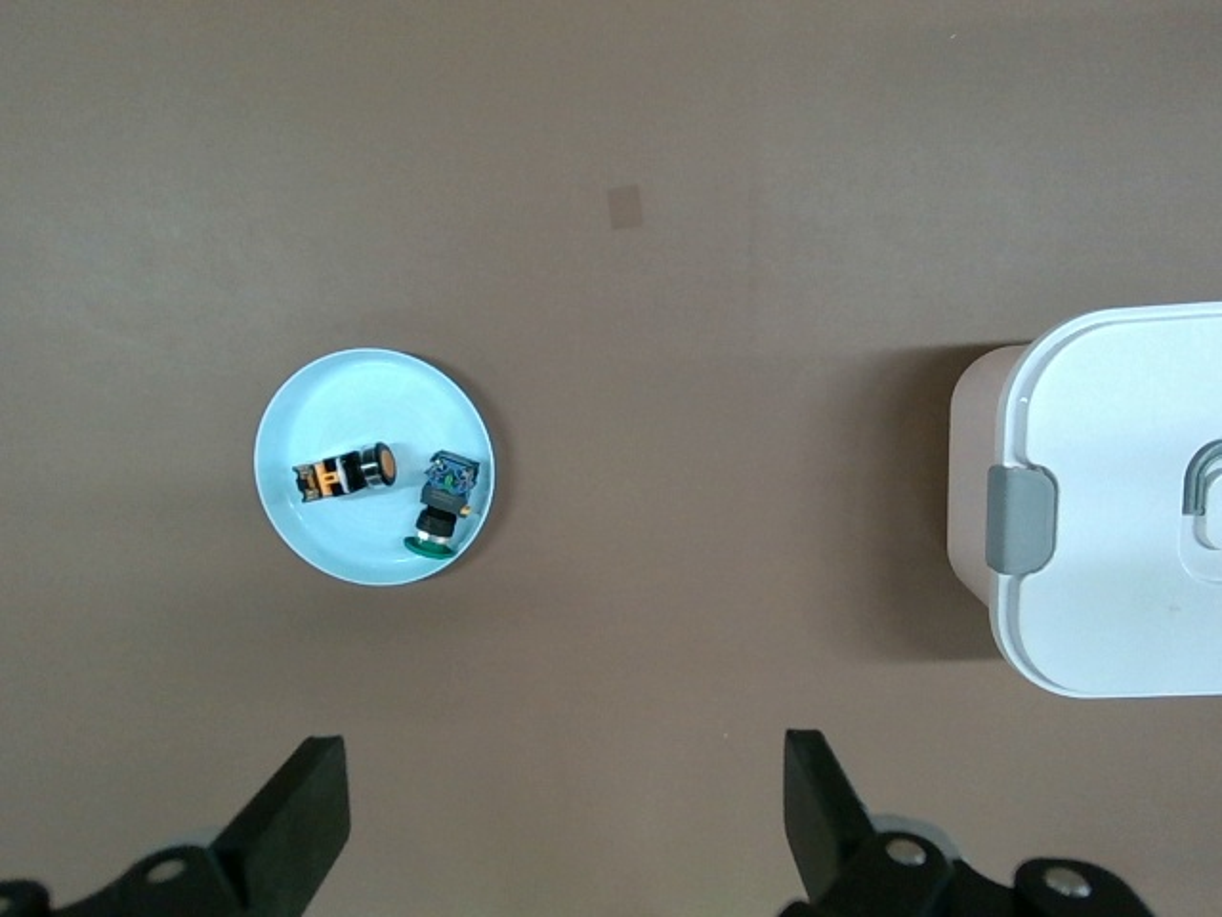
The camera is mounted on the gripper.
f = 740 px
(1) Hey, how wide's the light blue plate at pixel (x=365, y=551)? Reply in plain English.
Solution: The physical width of the light blue plate at pixel (x=365, y=551) comes out to 18.6 cm.
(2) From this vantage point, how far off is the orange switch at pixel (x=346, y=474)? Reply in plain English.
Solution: From the viewpoint of this photo, the orange switch at pixel (x=346, y=474) is 55.1 cm away.
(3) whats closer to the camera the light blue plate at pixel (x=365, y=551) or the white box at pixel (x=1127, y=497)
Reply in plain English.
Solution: Looking at the light blue plate at pixel (x=365, y=551) and the white box at pixel (x=1127, y=497), the camera sits closer to the white box.
